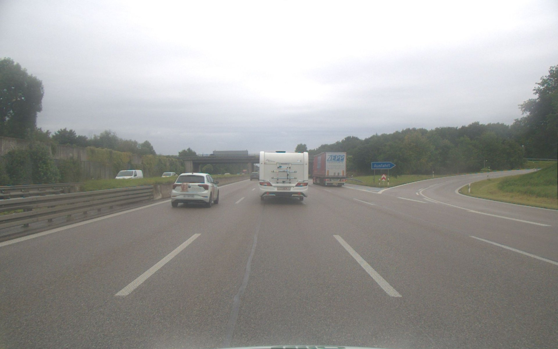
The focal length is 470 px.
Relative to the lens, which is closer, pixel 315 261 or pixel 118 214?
pixel 315 261

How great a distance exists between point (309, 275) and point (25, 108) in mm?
70005

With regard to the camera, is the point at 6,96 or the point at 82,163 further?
the point at 82,163

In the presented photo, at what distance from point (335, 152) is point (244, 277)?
48472mm

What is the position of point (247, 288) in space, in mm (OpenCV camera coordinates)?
(-486, 1487, 6254)

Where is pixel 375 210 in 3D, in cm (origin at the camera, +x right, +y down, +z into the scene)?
(389, 157, 1980)

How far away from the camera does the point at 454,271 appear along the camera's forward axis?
7592 mm

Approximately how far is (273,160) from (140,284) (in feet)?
52.2

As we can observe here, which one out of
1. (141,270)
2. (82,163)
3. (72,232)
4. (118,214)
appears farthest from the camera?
(82,163)

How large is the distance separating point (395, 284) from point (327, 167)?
48.0 meters

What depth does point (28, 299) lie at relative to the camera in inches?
219

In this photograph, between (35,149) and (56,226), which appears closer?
(56,226)

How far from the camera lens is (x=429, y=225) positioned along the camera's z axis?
14.3 meters

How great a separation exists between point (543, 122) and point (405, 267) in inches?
2520

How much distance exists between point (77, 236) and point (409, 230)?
8.58 meters

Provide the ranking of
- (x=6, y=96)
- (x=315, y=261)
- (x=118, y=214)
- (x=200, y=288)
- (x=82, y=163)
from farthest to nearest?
(x=82, y=163)
(x=6, y=96)
(x=118, y=214)
(x=315, y=261)
(x=200, y=288)

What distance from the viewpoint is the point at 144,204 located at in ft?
74.4

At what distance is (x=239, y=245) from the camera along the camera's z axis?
10.0 m

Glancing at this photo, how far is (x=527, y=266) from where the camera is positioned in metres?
7.98

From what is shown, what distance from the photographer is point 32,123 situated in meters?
67.9

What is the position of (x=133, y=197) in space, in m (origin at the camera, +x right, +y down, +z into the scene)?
(-6.92, 1.11, 21.69)

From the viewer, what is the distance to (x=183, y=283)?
6.55 meters

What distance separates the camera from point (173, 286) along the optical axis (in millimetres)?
6283
